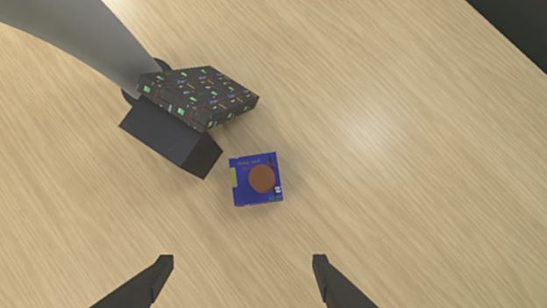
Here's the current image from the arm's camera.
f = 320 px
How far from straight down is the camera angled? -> 12°
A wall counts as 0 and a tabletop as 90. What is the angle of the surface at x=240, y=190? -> 90°
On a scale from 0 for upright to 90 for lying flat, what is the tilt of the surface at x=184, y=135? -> 90°
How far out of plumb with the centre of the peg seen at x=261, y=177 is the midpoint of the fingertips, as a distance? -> 3 inches
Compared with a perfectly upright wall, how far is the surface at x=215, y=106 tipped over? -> 35°
